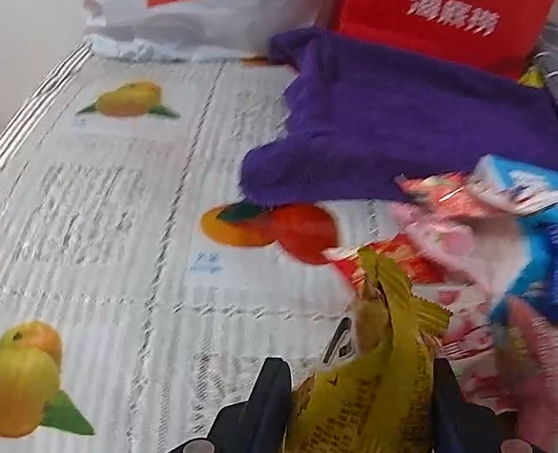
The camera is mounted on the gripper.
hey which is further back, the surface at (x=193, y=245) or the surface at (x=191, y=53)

surface at (x=191, y=53)

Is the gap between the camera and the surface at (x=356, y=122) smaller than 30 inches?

Yes.

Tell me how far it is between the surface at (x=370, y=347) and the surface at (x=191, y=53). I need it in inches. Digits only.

15.3

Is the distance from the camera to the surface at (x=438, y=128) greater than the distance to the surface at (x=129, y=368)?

Yes.

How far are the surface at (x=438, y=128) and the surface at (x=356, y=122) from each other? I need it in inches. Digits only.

3.1

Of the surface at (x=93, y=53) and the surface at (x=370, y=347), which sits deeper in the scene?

surface at (x=93, y=53)

